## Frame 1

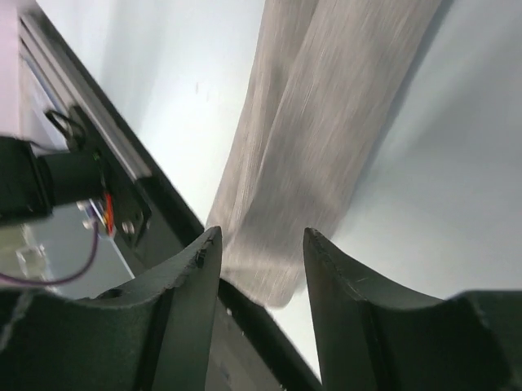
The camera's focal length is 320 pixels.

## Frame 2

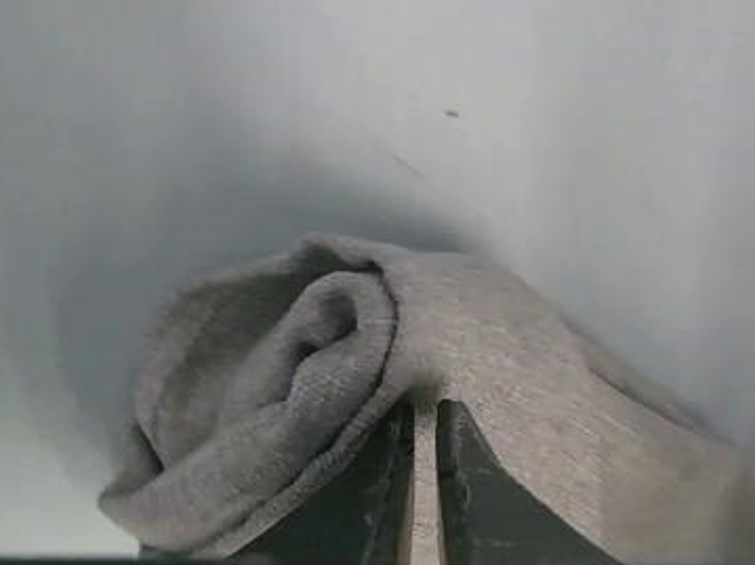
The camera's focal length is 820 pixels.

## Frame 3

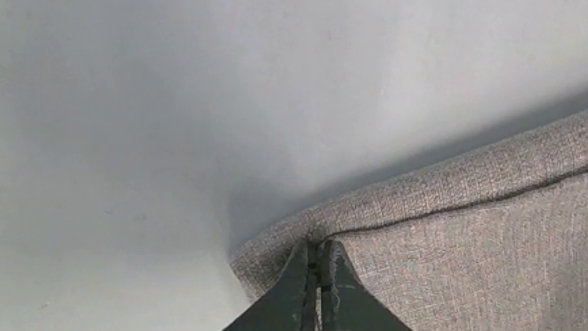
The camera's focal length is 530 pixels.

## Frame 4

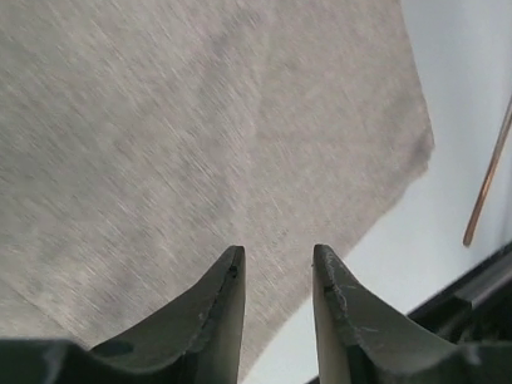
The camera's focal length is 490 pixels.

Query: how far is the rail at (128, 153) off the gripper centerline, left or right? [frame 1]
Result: left: 15.2 cm
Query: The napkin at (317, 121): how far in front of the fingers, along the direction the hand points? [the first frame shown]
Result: approximately 5.6 cm
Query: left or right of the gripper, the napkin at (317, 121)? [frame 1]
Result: right
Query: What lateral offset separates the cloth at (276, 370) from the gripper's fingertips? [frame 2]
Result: left: 2.5 cm
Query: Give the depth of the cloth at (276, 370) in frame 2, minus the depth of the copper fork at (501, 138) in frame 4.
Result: -26.9 cm
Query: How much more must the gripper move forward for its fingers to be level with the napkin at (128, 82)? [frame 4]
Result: approximately 6.3 cm
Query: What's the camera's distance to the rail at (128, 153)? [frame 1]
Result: approximately 35.3 cm
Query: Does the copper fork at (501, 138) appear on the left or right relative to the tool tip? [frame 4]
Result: right
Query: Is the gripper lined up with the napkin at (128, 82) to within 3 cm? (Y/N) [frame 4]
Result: N
